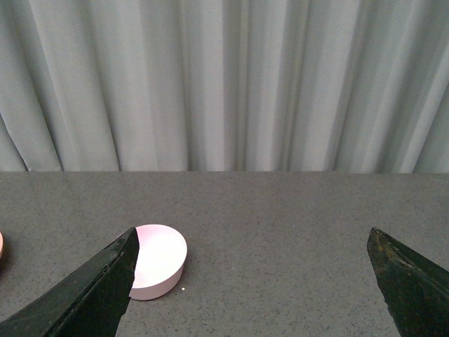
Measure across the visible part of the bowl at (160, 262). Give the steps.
Physical size ≈ 11.7 cm
Edge pixels: (155, 298), (162, 224)
Size in the image = √((162 - 155)² + (298 - 224)²) = 74 px
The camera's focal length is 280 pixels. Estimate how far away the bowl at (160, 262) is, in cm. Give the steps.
Distance from the camera = focal length · physical size / size in the image = 280 · 11.7 / 74 = 44.3 cm
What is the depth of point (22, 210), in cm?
57.3
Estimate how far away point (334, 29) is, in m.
0.567
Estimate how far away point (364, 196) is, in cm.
62.6
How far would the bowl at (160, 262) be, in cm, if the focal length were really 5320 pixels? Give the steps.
Distance from the camera = focal length · physical size / size in the image = 5320 · 11.7 / 74 = 841.1 cm
